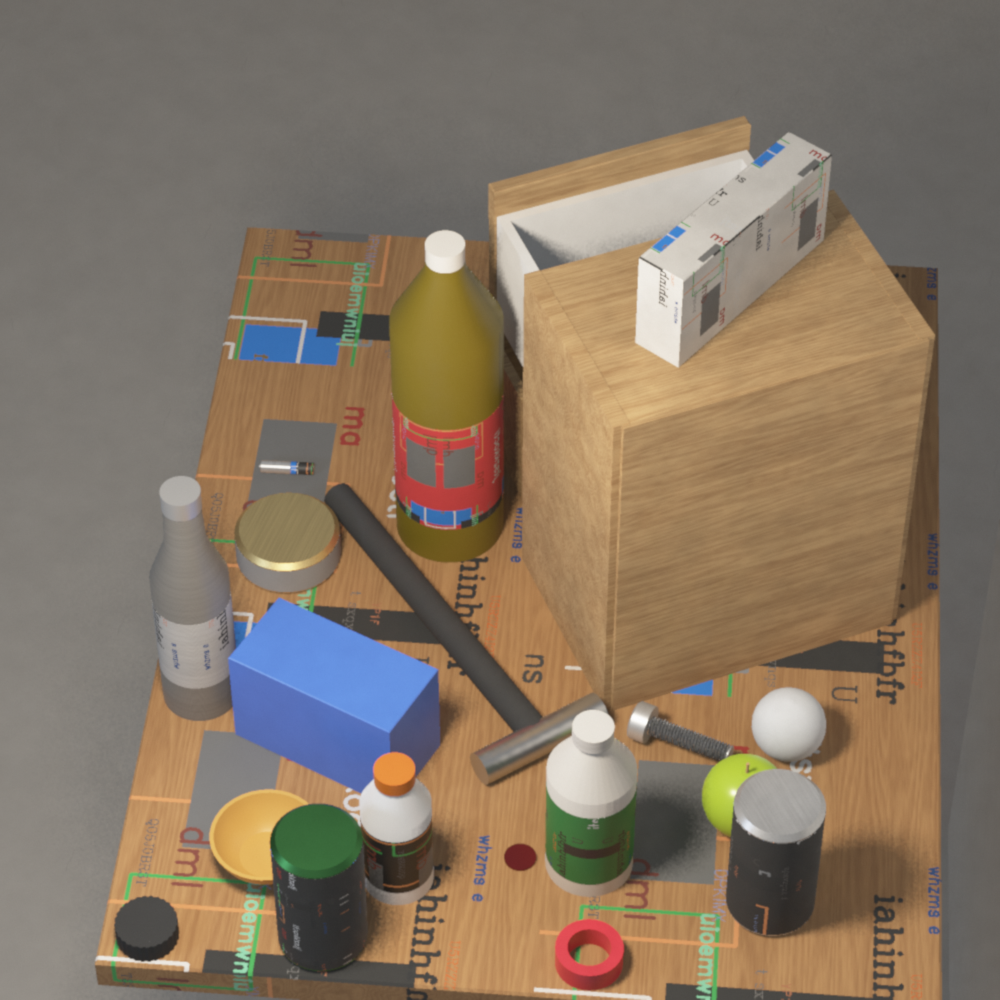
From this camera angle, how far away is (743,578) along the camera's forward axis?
97.56 inches

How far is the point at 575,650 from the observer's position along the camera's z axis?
2.564 meters

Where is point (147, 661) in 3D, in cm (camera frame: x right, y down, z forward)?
(-39.5, 18.1, 364.4)

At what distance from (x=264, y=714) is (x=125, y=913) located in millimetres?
193

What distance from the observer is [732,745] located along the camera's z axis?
248.4 cm

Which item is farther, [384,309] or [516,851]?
[384,309]

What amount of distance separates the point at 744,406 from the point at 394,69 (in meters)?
2.094

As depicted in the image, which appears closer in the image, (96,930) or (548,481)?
(548,481)

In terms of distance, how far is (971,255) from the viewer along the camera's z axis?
409.4 centimetres

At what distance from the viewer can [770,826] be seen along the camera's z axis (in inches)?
90.80

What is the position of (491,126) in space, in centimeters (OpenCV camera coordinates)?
(-1.1, -49.0, 426.3)

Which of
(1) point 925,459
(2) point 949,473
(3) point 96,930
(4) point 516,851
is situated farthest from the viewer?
(2) point 949,473

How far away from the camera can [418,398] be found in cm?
250.8

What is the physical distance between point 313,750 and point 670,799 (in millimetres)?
274

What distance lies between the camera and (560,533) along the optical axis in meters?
2.511

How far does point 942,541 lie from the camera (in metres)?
3.766

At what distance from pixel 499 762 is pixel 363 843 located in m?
0.145
